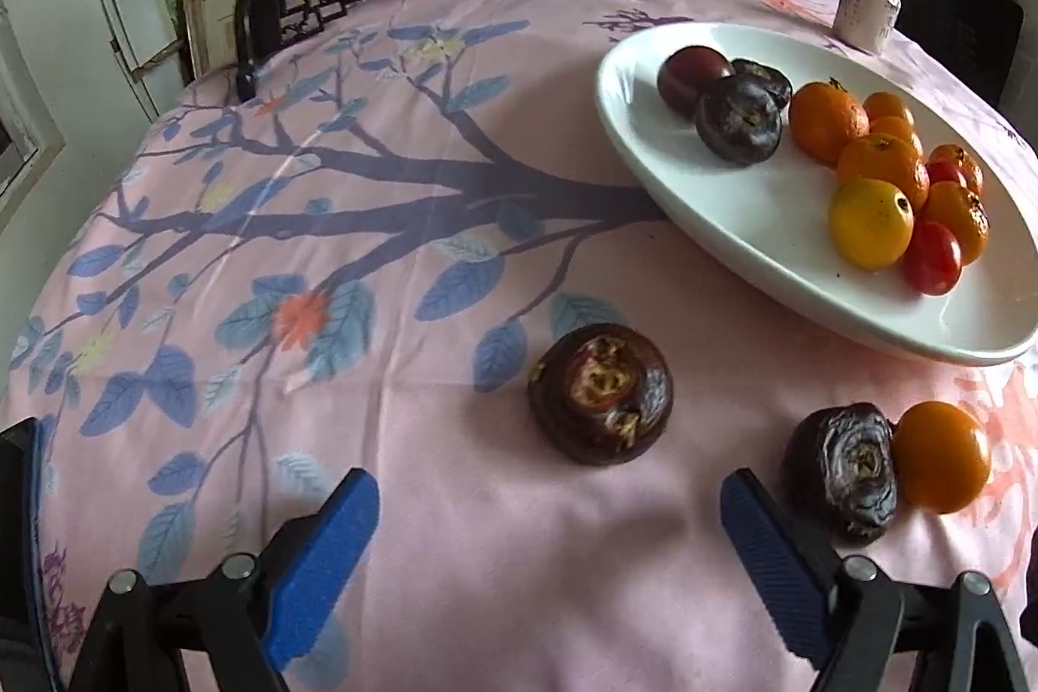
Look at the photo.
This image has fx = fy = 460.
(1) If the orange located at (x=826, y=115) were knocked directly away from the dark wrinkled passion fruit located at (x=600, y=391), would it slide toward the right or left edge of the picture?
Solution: right
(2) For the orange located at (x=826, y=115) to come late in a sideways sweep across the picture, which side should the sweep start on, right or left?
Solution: left
